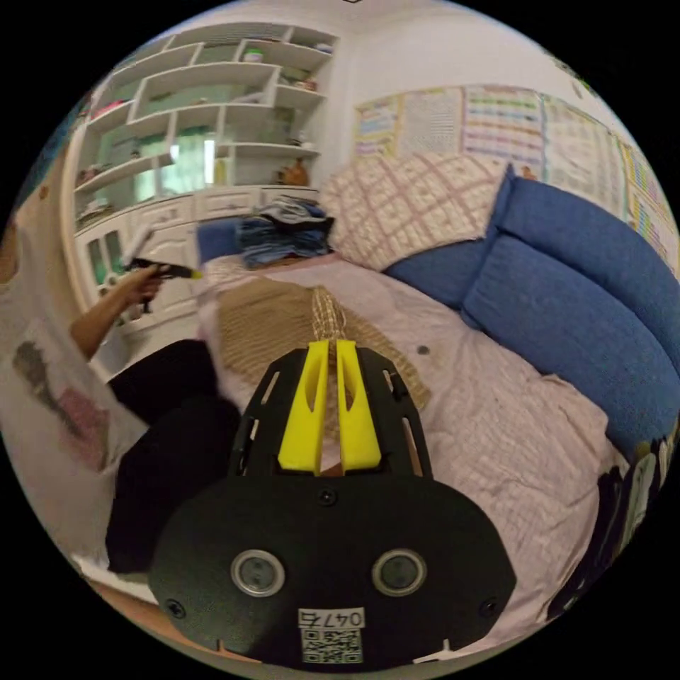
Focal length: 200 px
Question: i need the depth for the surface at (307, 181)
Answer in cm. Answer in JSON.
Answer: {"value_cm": 131.7}

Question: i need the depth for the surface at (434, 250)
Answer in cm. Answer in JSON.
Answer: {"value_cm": 56.1}

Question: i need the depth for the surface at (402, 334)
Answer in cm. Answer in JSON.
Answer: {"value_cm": 47.0}

